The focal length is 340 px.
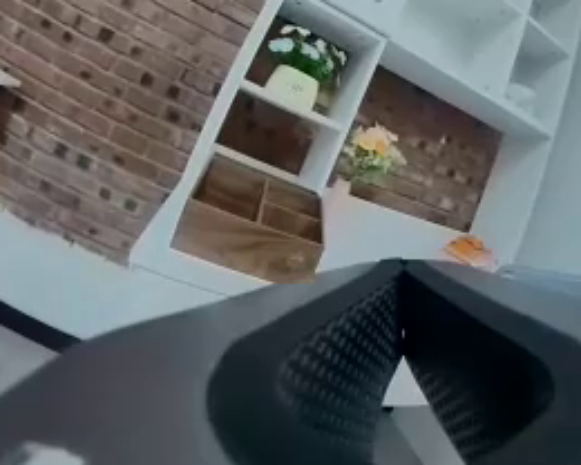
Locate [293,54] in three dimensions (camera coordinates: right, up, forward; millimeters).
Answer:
(-10, 410, 737)

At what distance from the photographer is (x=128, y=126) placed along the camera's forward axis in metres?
0.988

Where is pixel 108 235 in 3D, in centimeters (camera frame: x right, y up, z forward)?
(-56.0, -3.7, 109.2)

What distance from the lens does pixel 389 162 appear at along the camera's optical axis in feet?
2.877

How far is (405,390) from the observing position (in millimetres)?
586

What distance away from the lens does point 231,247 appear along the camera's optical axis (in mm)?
485

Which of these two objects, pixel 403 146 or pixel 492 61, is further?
pixel 403 146

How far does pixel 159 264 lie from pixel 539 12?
5.024ft

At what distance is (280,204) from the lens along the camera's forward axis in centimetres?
58.5

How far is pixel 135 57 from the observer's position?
0.918 m

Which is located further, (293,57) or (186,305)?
(293,57)

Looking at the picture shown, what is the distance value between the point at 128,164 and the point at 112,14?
0.440m

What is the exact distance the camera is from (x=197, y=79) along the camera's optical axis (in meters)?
0.966

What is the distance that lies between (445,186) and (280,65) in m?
0.824

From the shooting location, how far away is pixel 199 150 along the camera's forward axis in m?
0.742

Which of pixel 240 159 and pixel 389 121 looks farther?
pixel 389 121

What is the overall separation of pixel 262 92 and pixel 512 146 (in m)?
0.956

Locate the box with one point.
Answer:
(249,217)
